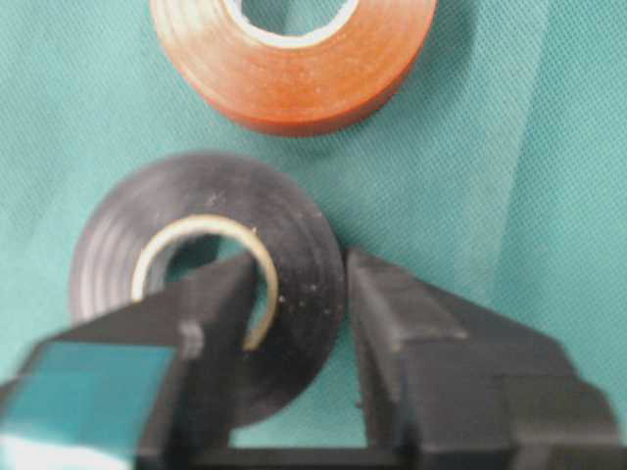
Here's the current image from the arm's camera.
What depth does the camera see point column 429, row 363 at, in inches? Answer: 3.5in
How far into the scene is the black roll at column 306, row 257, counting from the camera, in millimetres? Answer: 157mm
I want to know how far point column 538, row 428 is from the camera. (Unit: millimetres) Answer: 78mm
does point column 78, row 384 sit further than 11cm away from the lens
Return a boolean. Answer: False
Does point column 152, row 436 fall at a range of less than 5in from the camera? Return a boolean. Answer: True
